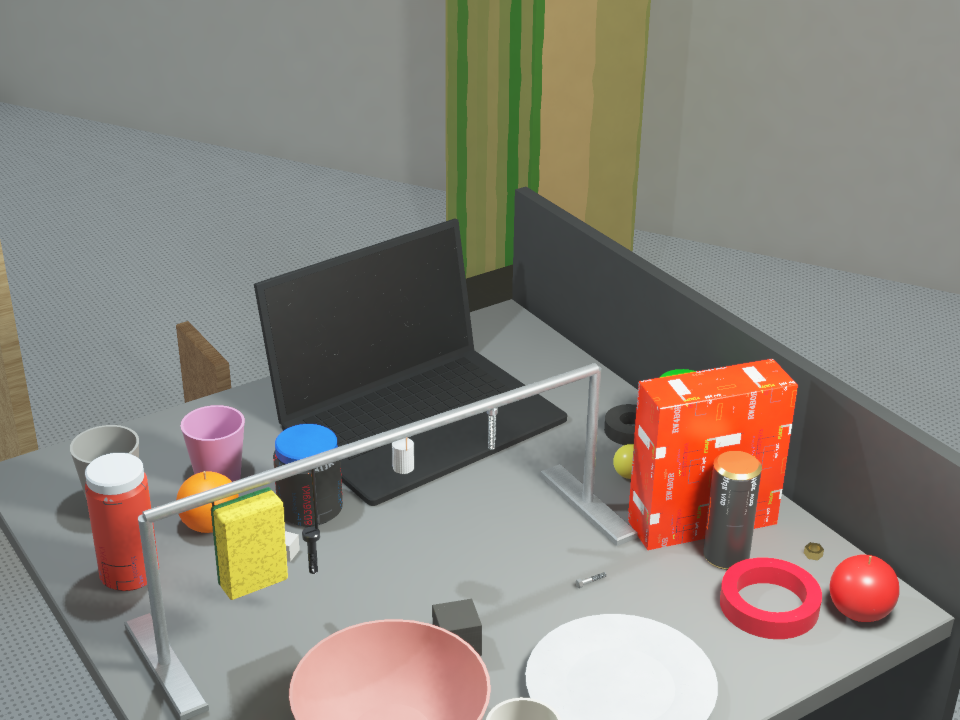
sensor-to-laptop at [390, 359] distance:
1.95 m
sensor-to-surface at [702, 254] distance:
4.34 m
sensor-to-jar at [300, 484] distance:
1.67 m
sensor-to-nut at [813, 551] distance:
1.66 m
sensor-to-bolt at [311, 539] distance:
1.51 m
